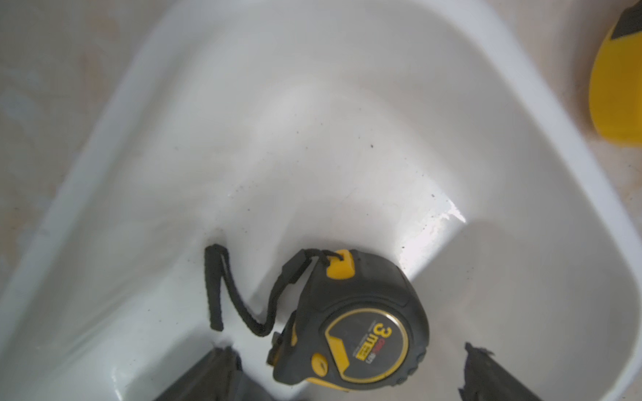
What's nearer the camera in this picture, pixel column 458, row 391 or pixel column 169, row 278? Format: JSON
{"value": "pixel column 458, row 391"}
What's nearer the camera in this picture, pixel column 536, row 0 or pixel column 166, row 338? Format: JSON
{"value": "pixel column 536, row 0"}
Is pixel column 326, row 164 more than 30 cm from where the picture was taken? Format: JSON
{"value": false}
Give me the direct distance from pixel column 536, row 0 to pixel column 166, row 338. (in centimeters) Format: JSON
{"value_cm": 22.9}
